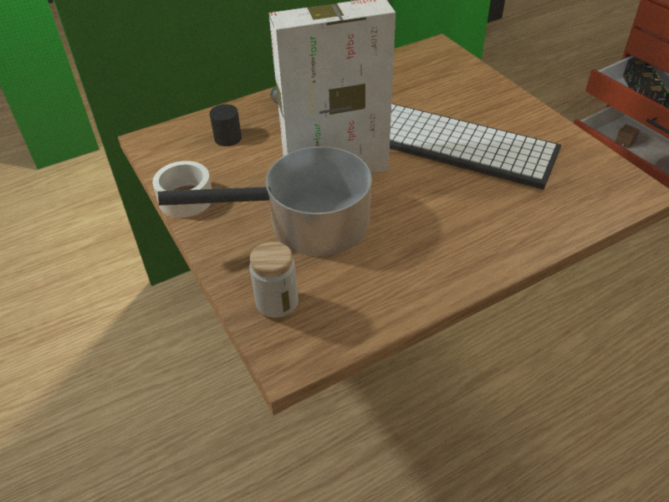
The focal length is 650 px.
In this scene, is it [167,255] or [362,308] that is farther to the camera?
[167,255]

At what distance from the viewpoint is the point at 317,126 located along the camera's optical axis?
109.5 cm

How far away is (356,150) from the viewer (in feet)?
3.78

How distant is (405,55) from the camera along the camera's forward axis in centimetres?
149.4

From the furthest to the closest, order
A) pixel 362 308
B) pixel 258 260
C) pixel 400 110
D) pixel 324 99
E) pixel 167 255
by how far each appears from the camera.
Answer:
1. pixel 167 255
2. pixel 400 110
3. pixel 324 99
4. pixel 362 308
5. pixel 258 260

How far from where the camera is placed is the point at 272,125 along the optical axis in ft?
4.31

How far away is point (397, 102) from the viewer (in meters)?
1.36

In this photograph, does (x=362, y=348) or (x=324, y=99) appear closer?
(x=362, y=348)

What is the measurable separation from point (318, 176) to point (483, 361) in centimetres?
81.9

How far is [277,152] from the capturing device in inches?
49.20

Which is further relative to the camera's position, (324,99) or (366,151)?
(366,151)

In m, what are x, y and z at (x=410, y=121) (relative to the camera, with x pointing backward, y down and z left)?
(-1.281, -0.254, -0.149)

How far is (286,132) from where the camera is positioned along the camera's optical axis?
3.568 feet

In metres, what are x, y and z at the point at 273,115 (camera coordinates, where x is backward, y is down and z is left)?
(-1.339, -0.280, 0.125)

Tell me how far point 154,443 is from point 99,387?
23.2cm

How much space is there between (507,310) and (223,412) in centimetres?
82.0

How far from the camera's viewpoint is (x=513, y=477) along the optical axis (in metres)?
1.49

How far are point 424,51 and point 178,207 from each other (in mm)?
728

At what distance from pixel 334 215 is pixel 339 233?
0.04m

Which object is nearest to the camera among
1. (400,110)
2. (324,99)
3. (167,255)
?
(324,99)

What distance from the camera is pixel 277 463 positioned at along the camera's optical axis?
1.52m

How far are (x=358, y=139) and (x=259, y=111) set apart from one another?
0.30m

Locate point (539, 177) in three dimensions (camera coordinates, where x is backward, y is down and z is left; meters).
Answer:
(-1.152, -0.130, -0.363)
